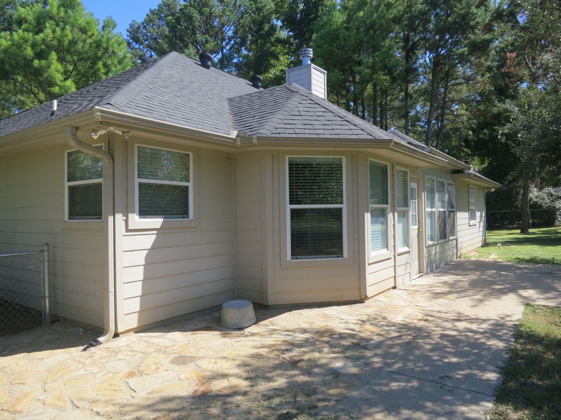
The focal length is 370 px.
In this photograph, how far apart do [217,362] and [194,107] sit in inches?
154

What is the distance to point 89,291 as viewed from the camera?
187 inches

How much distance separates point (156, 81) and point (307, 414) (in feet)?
17.9

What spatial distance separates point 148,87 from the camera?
5672 millimetres

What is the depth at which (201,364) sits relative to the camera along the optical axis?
12.0 feet

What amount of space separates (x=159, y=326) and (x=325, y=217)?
9.12ft

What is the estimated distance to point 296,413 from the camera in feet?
9.11

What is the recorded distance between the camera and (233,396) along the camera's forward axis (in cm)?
304

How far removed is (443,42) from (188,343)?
18565mm

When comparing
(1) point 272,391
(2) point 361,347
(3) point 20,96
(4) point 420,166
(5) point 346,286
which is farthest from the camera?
(3) point 20,96

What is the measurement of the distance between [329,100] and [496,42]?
7.96 metres

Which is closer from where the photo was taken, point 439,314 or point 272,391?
point 272,391

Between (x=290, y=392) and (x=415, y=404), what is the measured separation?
0.98 meters

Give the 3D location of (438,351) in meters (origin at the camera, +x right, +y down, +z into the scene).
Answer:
(1.66, 1.49, 3.93)

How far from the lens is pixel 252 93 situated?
7758mm

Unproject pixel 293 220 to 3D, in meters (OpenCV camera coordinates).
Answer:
(0.20, 0.15, 5.61)

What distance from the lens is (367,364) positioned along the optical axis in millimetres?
3627

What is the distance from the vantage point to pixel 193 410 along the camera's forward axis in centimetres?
284

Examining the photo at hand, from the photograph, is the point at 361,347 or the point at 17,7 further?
the point at 17,7

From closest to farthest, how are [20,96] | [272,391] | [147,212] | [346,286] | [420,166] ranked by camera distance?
1. [272,391]
2. [147,212]
3. [346,286]
4. [420,166]
5. [20,96]

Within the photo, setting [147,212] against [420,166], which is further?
[420,166]

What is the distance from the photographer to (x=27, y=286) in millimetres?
5840

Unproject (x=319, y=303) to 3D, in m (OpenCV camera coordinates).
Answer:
(0.60, 1.43, 5.72)
